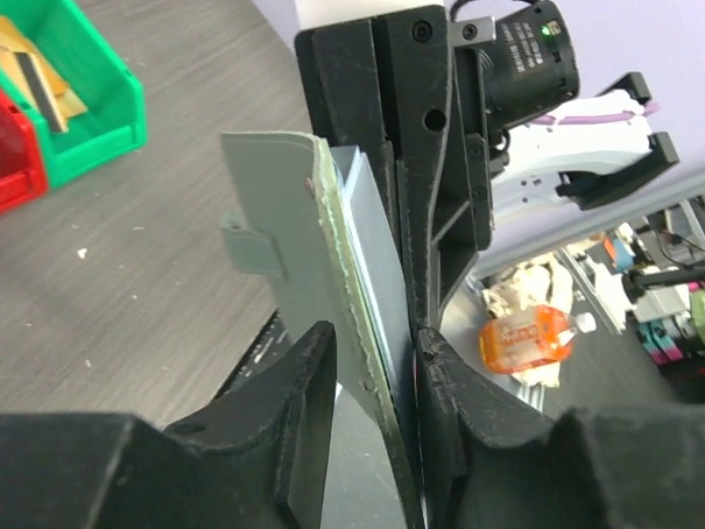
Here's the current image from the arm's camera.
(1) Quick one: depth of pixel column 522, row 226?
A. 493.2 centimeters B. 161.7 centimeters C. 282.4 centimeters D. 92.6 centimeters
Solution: D.
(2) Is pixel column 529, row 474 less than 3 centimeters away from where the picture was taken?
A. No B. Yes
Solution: A.
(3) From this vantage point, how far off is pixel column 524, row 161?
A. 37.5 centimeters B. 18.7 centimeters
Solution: A.
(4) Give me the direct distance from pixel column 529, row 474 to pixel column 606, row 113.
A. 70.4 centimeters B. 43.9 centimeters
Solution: B.
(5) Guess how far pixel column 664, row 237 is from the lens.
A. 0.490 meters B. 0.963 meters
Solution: B.
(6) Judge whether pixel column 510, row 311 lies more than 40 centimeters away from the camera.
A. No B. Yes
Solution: B.
